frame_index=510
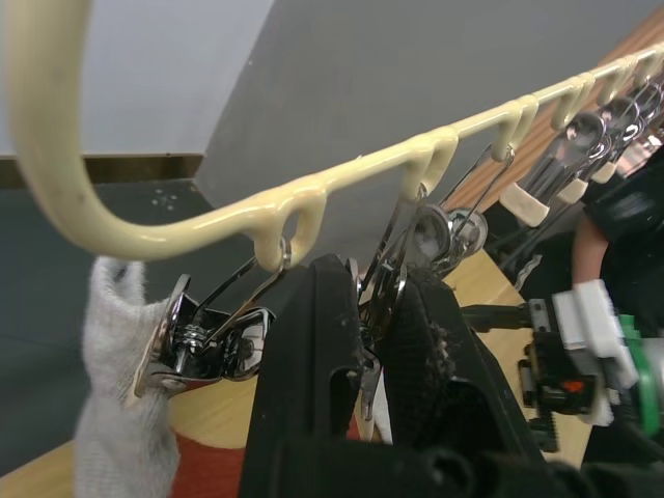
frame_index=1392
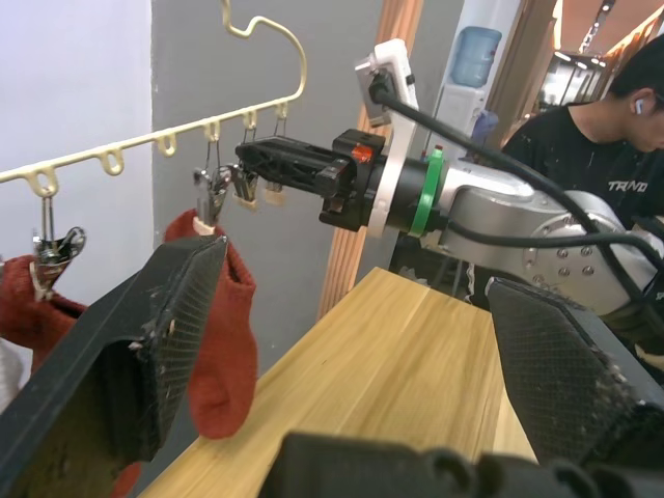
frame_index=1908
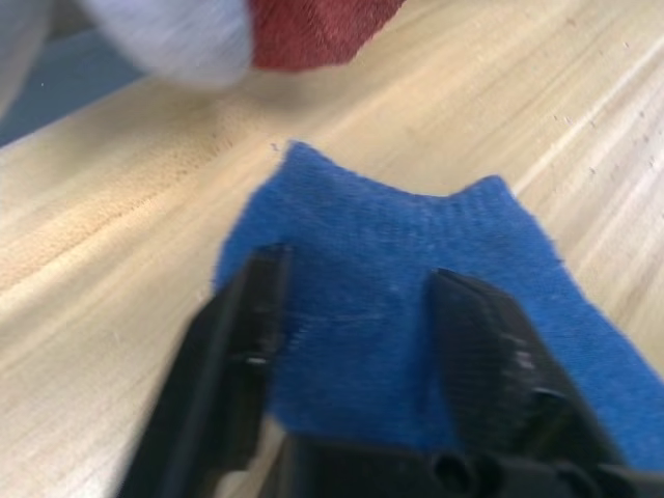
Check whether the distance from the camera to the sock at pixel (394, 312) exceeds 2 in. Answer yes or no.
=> Yes
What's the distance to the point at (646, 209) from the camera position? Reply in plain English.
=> The distance between the lens and the point at (646, 209) is 6.5 in.
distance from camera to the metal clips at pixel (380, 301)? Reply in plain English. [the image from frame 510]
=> The camera sees the metal clips at pixel (380, 301) at a depth of 3.4 in.
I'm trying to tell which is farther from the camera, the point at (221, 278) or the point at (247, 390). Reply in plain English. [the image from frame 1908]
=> Depth comparison of the point at (221, 278) and the point at (247, 390): the farther is the point at (221, 278).
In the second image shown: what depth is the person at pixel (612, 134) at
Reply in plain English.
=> The distance from the camera to the person at pixel (612, 134) is 33.9 in.
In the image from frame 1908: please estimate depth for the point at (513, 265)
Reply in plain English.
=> Measured from the camera, the point at (513, 265) is 4.6 in away.
